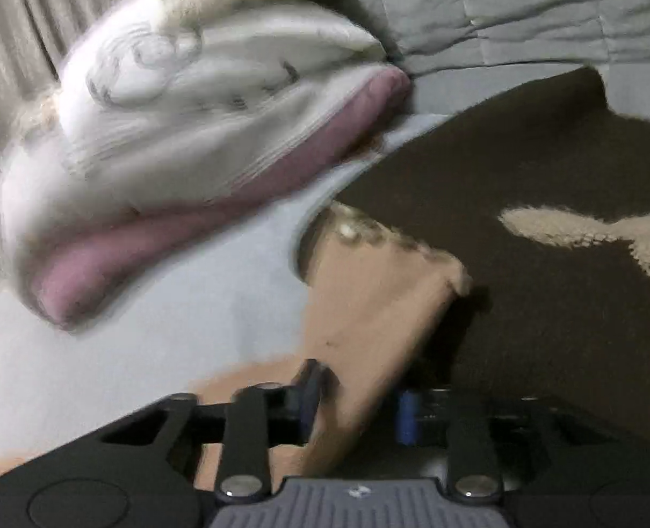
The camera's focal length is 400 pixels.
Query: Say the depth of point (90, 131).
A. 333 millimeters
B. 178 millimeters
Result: A
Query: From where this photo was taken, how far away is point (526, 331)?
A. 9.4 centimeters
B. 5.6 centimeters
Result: A
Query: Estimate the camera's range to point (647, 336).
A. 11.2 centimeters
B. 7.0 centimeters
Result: B
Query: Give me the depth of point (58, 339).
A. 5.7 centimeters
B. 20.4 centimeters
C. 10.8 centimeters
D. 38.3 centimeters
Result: D
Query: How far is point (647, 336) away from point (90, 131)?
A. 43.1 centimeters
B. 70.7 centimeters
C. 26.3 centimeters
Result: A
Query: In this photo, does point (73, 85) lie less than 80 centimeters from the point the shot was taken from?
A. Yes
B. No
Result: A
